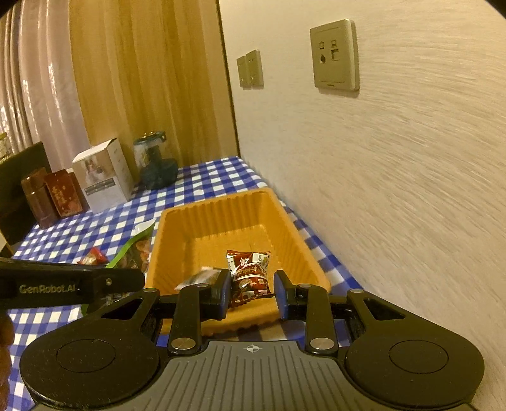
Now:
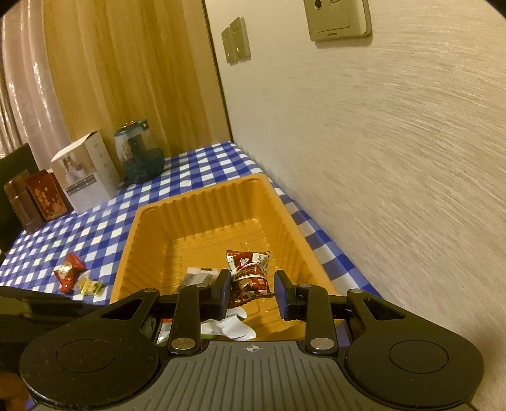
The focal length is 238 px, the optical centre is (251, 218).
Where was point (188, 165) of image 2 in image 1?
[200, 176]
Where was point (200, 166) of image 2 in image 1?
[211, 178]
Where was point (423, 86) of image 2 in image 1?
[391, 132]
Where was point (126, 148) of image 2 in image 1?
[145, 156]
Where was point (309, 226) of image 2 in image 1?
[305, 232]
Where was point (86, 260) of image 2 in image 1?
[107, 254]
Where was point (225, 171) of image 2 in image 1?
[233, 183]
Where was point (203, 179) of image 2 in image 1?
[214, 189]
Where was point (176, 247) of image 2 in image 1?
[193, 246]
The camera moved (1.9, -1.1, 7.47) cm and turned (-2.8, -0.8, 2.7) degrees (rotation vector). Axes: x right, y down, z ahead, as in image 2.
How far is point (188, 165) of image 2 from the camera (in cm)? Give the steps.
In image 1: (200, 176)
Lens distortion: small
Corrected for the turn = (200, 176) rotated by (2.8, 0.8, -2.7) degrees = (201, 166)
Shift in x = 201 - 188 = 13 px
Pixels from centre = 201 - 251 = -50 px
Depth = (focal length × move right - pixels from centre × move ahead) / shift = (238 × 1.9 - (-50) × 7.47) / 13 = (452.2 - (-373.5)) / 13 = 825.7 / 13 = 63.5 cm
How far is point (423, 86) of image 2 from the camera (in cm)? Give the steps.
In image 1: (391, 132)
Lens distortion: too large to triangulate
Estimated depth ≈ 10.5 cm
